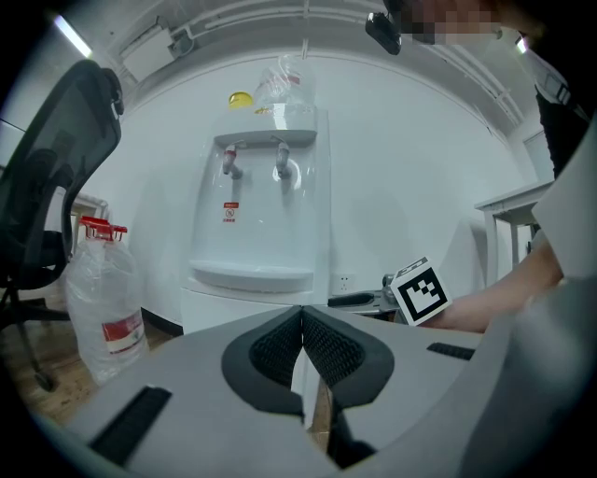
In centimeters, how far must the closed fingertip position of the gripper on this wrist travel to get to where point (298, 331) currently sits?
2.5

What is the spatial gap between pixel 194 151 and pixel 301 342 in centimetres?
92.5

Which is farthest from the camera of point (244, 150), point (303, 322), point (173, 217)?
point (173, 217)

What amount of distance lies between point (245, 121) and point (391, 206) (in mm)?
599

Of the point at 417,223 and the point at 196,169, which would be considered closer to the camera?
the point at 196,169

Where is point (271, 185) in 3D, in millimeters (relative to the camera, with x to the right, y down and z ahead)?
(-58, -111, 278)

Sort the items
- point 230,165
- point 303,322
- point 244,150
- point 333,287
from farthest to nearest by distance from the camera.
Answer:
1. point 333,287
2. point 244,150
3. point 230,165
4. point 303,322

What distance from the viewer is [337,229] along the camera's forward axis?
0.53 m

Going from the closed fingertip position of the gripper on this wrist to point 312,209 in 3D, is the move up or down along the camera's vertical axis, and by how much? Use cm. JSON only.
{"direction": "up", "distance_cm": 10.6}

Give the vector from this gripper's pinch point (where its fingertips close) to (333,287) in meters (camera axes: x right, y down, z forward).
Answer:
(0.116, 0.125, 0.386)

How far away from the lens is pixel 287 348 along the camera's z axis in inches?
3.06

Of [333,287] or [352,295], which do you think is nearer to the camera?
[352,295]

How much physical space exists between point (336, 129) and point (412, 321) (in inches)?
30.75

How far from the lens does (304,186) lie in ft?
0.89

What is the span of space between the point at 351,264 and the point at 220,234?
1.463 ft

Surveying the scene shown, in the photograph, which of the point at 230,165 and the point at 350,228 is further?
the point at 350,228

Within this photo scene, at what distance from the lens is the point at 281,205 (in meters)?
0.27

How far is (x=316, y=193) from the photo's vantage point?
0.24 metres

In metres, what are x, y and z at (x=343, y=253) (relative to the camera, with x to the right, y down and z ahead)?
(0.166, 0.056, 0.517)

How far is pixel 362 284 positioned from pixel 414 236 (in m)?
0.32

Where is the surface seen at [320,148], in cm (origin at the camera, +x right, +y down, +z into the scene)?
(4.2, -18.2, 25.5)

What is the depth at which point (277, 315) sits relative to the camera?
0.291 feet

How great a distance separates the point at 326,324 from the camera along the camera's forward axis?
75 mm

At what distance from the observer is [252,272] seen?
0.20 meters

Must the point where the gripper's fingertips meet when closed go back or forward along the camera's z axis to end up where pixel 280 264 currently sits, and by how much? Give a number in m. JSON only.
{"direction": "forward", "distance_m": 0.148}

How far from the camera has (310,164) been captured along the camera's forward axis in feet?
0.89
